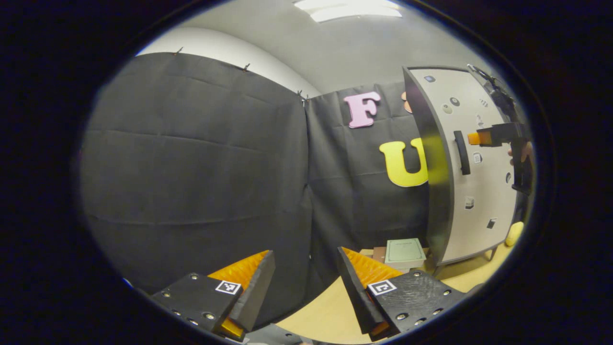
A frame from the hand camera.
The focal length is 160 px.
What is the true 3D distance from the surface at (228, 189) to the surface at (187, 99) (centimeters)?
56.5 cm
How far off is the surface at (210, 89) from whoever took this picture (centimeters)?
59.4 cm
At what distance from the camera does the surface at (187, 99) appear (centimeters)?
48.9 cm
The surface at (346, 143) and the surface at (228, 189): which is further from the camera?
the surface at (346, 143)
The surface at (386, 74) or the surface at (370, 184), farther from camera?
the surface at (386, 74)
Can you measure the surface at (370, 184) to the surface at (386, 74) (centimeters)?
256.4 cm
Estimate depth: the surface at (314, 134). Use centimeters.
117.6 cm
